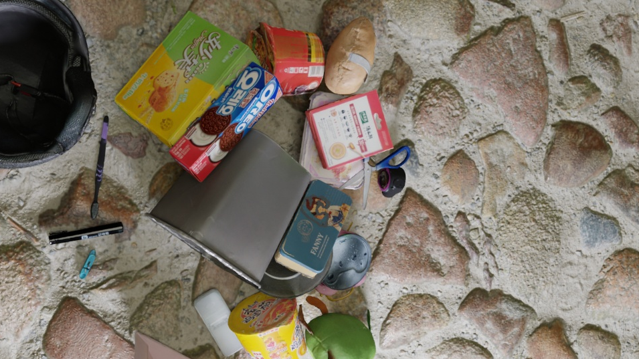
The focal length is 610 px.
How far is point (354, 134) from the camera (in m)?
1.09
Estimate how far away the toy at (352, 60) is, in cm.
110.2
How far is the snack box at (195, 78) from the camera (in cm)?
104.6
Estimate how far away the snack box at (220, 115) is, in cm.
99.7
